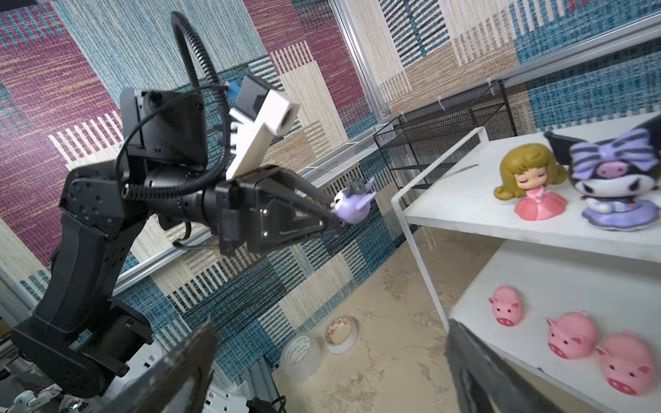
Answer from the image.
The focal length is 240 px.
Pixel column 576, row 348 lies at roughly 9.6 inches from the camera.
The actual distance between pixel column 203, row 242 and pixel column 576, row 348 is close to 28.0 inches.
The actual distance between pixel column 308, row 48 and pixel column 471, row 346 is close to 33.4 inches.
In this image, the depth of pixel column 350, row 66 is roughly 32.5 inches.
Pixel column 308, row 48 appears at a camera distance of 29.6 inches.
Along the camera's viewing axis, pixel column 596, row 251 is 6.2 inches out.
